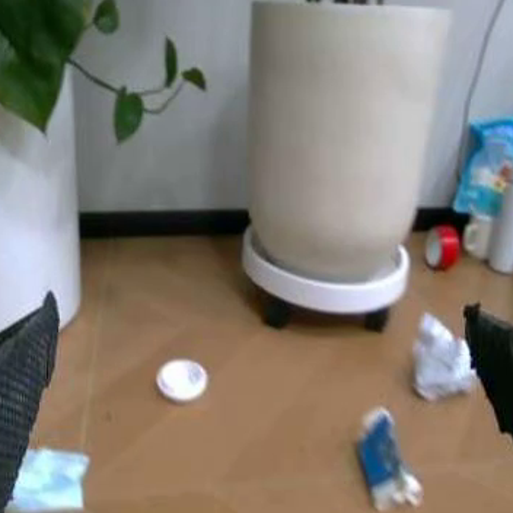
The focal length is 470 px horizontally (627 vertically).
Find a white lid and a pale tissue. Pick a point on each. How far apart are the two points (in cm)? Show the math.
White lid: pixel (181, 379), depth ≈ 92.2 cm
Pale tissue: pixel (48, 478), depth ≈ 74.8 cm
Difference across the image ≈ 22.5 cm
Depth difference = 92.2 − 74.8 = 17.4 cm
Distance = √(difference across the image² + depth difference²) = √(22.5² + 17.4²) = 28.4 cm
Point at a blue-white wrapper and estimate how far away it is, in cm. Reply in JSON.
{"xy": [384, 462], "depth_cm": 74.3}
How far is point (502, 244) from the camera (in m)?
1.334
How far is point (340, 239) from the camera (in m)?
0.976
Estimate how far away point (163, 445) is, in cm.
81.3
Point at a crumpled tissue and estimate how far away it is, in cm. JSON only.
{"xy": [439, 363], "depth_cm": 90.6}
